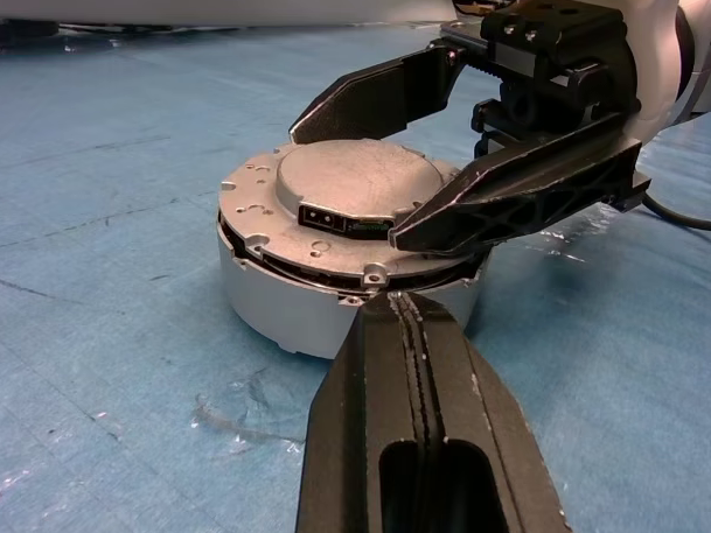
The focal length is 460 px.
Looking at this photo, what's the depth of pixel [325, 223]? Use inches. 5.2
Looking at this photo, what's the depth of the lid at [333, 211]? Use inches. 5.1
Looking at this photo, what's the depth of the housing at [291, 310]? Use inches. 5.2
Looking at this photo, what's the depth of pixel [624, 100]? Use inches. 5.6
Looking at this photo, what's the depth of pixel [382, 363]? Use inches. 2.7
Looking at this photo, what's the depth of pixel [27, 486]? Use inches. 4.1
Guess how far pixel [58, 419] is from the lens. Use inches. 4.7
